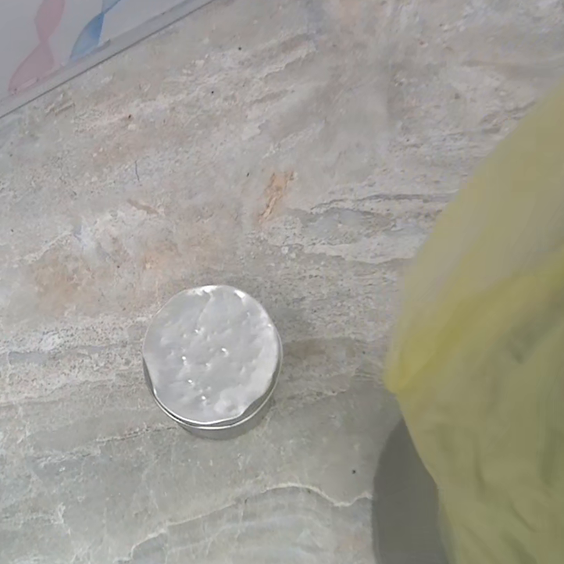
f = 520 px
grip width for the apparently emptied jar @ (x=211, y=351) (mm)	82
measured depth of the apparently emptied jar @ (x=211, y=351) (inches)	12.4
